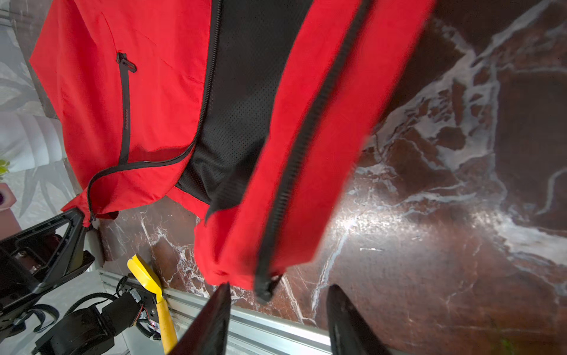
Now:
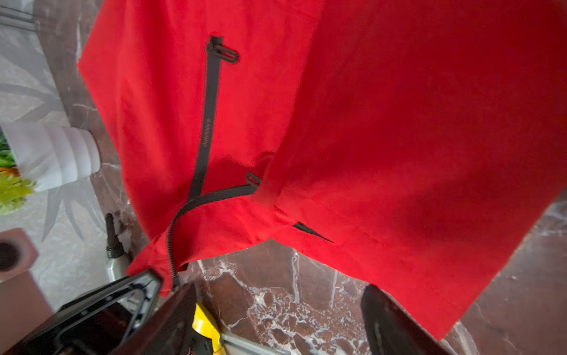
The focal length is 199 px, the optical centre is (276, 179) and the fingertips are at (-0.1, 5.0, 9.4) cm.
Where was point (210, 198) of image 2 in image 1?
[120, 169]
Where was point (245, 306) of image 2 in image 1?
[175, 263]
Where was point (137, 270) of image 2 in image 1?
[68, 208]
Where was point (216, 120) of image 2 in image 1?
[131, 111]
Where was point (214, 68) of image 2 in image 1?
[125, 74]
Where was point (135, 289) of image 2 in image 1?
[65, 219]
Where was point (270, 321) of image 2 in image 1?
[190, 272]
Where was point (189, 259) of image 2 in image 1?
[108, 207]
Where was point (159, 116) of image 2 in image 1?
[90, 105]
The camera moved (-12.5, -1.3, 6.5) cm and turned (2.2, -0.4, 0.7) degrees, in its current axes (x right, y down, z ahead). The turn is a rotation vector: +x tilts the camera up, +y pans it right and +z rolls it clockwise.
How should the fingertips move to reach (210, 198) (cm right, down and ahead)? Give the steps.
Match in image 1: (120, 169)
Lens distortion: small
Corrected for the turn = (120, 169) rotated by (-2.2, 0.4, -0.7) degrees = (122, 179)
Shift in x = 122 - 210 = -88 px
Pixels from centre = 122 - 276 = -154 px
Depth = (focal length * move right - pixels from centre * move ahead) / shift = (199 * (-12.5) - (-154) * 6.5) / (-88) = (-2487.5 - (-1001)) / (-88) = -1486.5 / (-88) = 16.9 cm
Right of the camera = (x - centre x) * depth / focal length = (210 - 276) * 16.9 / 199 = -5.6 cm
Down from the camera = (y - centre y) * depth / focal length = (198 - 179) * 16.9 / 199 = 1.6 cm
Offset = (right, down, depth) - fingertips = (-5.6, 1.6, 16.9) - (-0.1, 5.0, 9.4) = (-5.5, -3.4, 7.5) cm
Would closing now pinch that exact spot? no
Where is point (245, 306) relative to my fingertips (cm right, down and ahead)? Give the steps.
Match in image 1: (175, 263)
Lens distortion: small
Corrected for the turn = (175, 263) rotated by (-2.2, 0.4, -0.7) degrees = (176, 273)
Shift in x = 176 - 245 = -69 px
Pixels from centre = 176 - 276 = -100 px
Depth = (focal length * move right - pixels from centre * move ahead) / shift = (199 * (-12.5) - (-100) * 6.5) / (-69) = (-2487.5 - (-650)) / (-69) = -1837.5 / (-69) = 26.6 cm
Right of the camera: about -4.1 cm
Down from the camera: about 15.9 cm
Offset = (right, down, depth) - fingertips = (-4.1, 15.9, 26.6) - (-0.1, 5.0, 9.4) = (-4.0, 10.9, 17.2) cm
Would closing now pinch that exact spot? no
